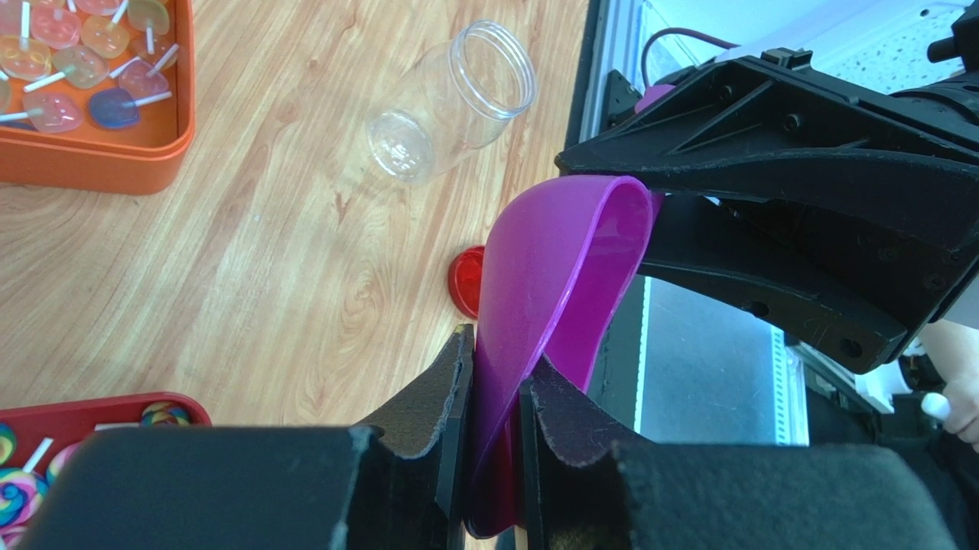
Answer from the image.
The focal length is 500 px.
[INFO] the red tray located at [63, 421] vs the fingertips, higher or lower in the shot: Lower
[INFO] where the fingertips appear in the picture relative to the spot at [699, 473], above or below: Above
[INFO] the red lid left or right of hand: Left
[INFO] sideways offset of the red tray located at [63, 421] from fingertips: Left 20.7 cm
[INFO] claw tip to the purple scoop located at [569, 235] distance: 4.7 cm
